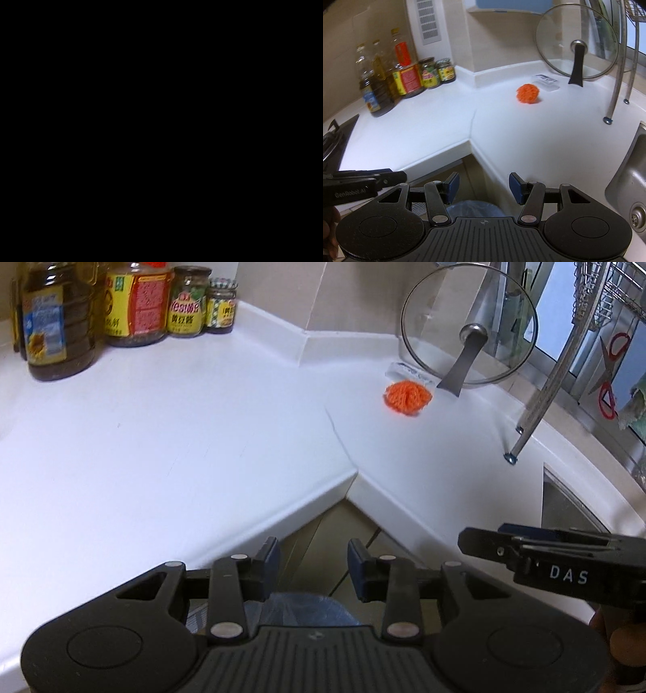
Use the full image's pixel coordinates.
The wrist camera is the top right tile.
Query: Roughly how far is pixel (481, 119) from the bin located at (473, 208) in the actual scene, in metres?
Result: 0.276 meters.
Query: distance camera pixel (442, 45)
Report lengths in metres.
Result: 0.537 meters.
Query: Let me know the depth of pixel (518, 57). Report lengths in metres.
Result: 0.486 meters.
Query: From where this photo was taken, how far away is the bin located at (473, 208), in metres?
Result: 0.435 meters.
Query: Of pixel (506, 207) and pixel (437, 155), which is a longer way from the camera?
Result: Pixel (506, 207).
